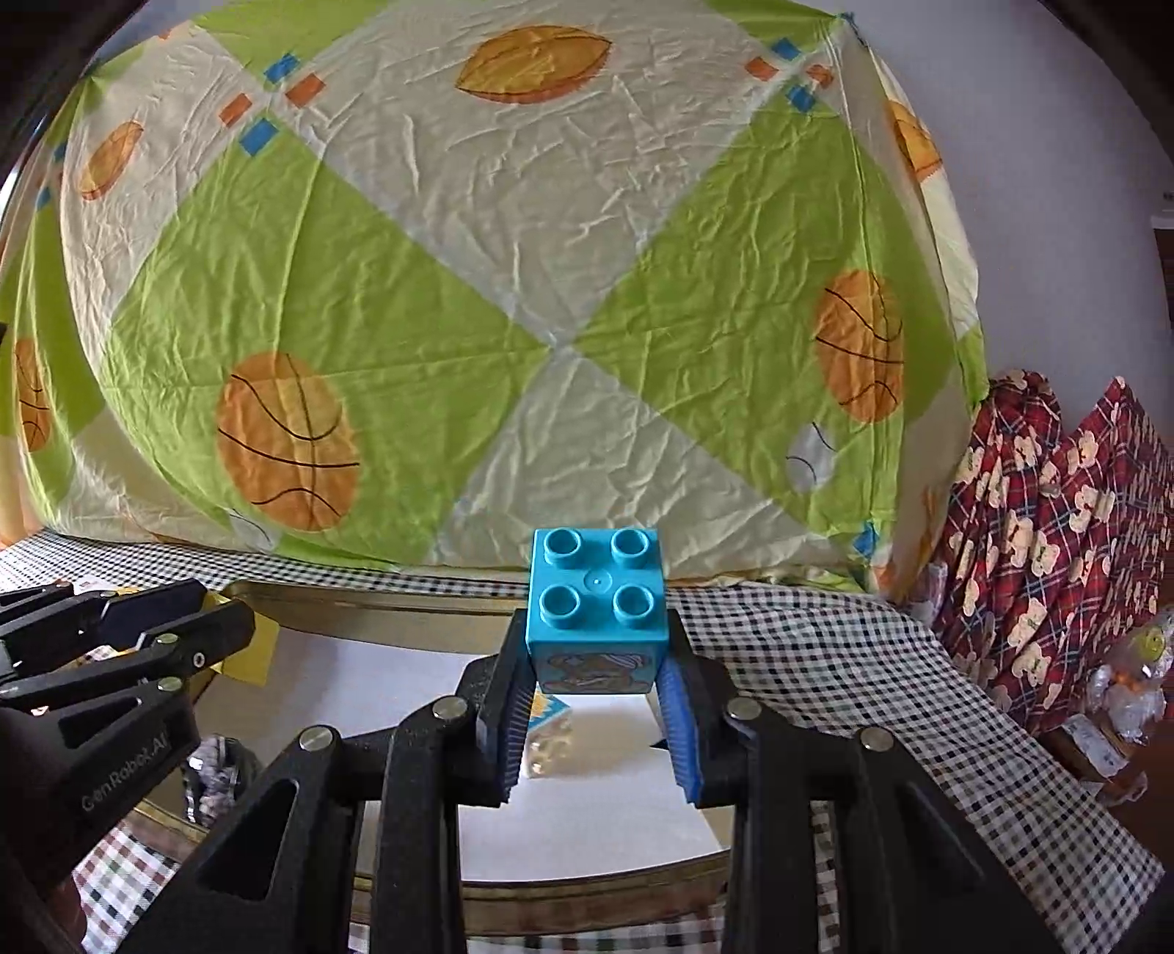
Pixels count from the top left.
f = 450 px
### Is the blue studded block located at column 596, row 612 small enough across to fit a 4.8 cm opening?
Yes.

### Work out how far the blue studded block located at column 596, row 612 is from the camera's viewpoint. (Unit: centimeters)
Approximately 9.9 cm.

